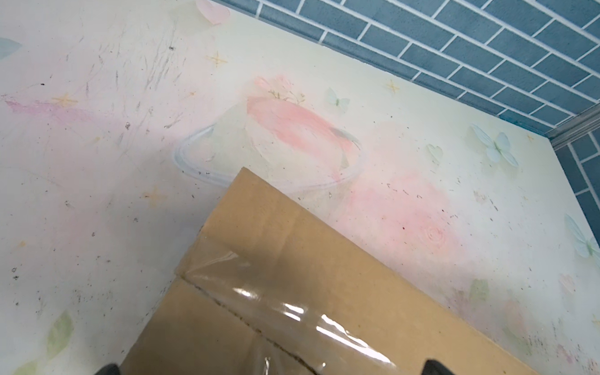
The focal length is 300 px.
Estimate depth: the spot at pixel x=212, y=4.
47.3 centimetres.
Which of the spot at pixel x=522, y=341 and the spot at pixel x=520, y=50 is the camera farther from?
The more distant is the spot at pixel x=520, y=50.
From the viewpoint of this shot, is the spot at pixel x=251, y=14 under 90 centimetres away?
yes
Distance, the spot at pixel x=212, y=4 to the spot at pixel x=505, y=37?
Around 52.3 centimetres, point to point.
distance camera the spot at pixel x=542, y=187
It's roughly 67.4 centimetres from the lens.
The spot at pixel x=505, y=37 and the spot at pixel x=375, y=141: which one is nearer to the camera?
Looks like the spot at pixel x=375, y=141.
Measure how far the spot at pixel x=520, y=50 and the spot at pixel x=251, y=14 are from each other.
Roughly 51.0 centimetres.
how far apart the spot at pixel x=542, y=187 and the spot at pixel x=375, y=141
Looks like 41.5 centimetres.
